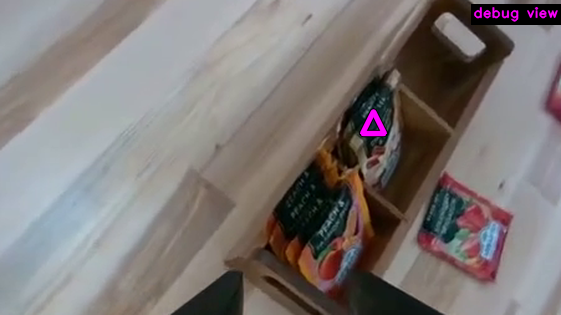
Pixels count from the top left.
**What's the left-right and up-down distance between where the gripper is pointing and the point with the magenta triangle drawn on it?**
5.8 centimeters to the right, 2.7 centimeters up

